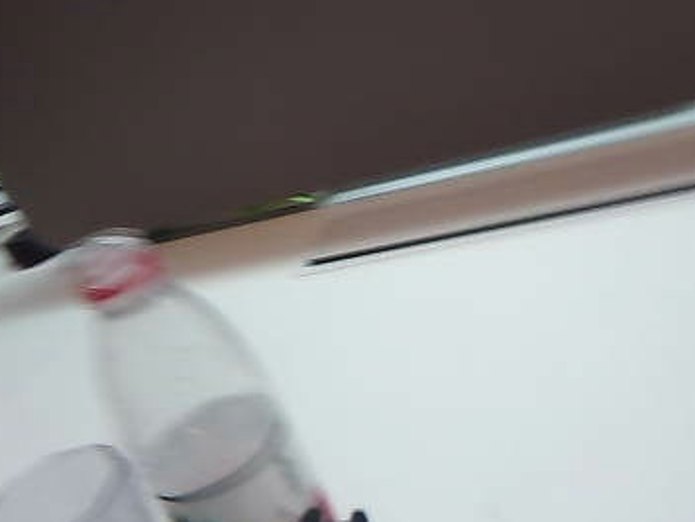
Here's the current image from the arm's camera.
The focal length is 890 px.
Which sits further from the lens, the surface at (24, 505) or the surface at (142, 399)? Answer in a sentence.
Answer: The surface at (24, 505) is further.
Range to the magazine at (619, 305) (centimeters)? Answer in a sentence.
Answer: I can't see the magazine here.
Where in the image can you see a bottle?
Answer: (185, 401)
